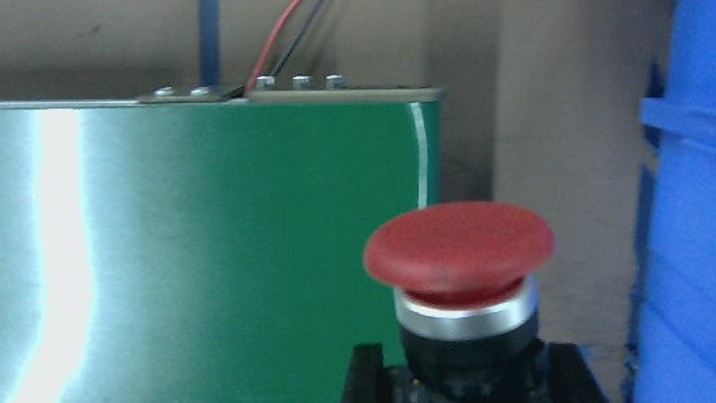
What does the red-capped button at (465, 253) measure across in mm? Format: JSON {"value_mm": 43}
What depth would a depth sensor at the camera report for the red-capped button at (465, 253) in mm? Format: JSON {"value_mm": 136}
